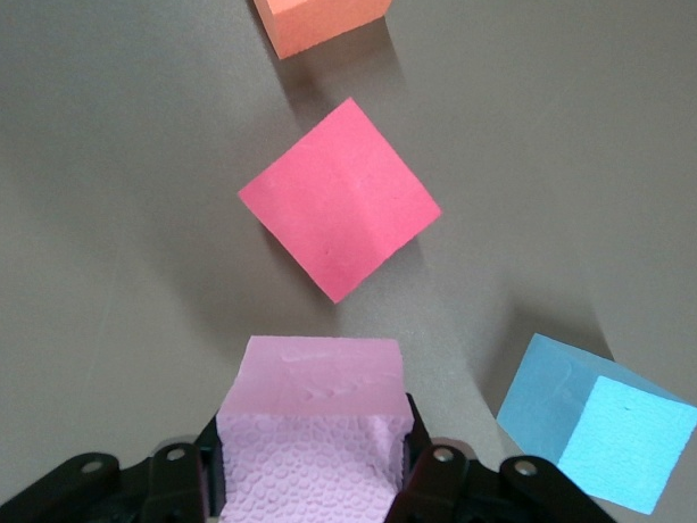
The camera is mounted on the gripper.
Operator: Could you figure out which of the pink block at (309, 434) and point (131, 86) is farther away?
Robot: point (131, 86)
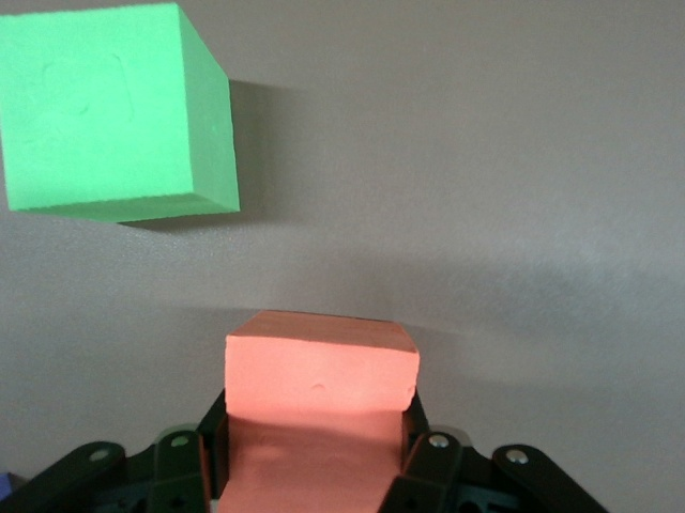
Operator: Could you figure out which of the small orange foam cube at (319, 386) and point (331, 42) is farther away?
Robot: point (331, 42)
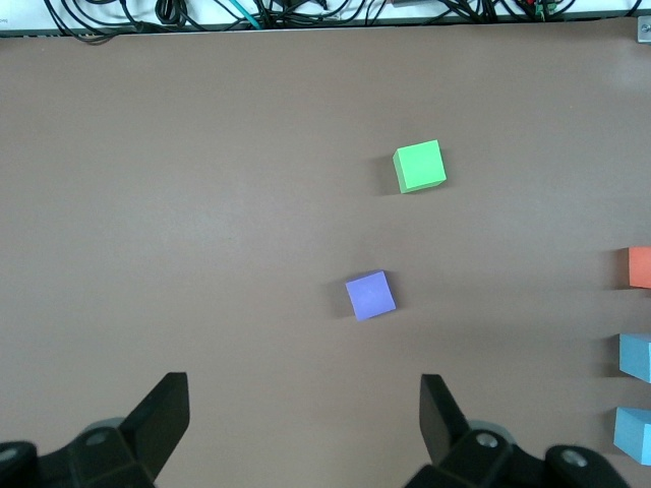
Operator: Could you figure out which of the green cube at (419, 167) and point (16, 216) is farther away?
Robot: point (16, 216)
